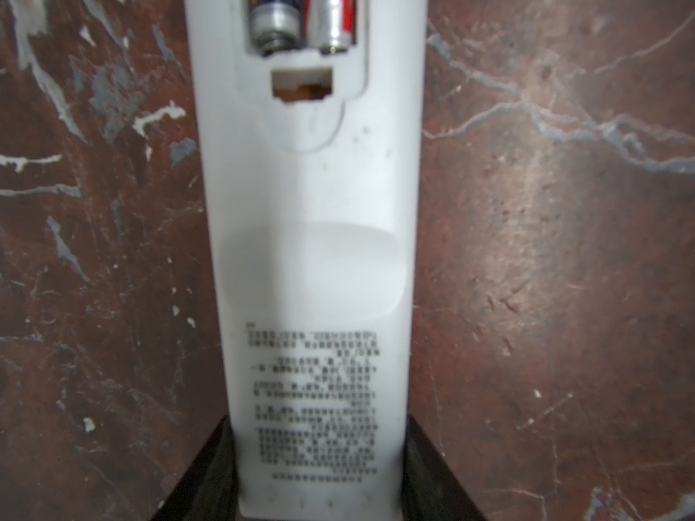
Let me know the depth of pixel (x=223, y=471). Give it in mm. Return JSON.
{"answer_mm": 76}
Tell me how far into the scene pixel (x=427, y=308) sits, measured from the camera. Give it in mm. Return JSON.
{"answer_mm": 88}
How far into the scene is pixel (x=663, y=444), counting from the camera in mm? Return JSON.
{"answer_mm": 94}
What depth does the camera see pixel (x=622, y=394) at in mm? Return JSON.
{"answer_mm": 91}
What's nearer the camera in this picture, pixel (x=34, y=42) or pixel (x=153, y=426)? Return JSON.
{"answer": "pixel (x=34, y=42)"}
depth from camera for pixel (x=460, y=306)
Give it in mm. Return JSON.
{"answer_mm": 87}
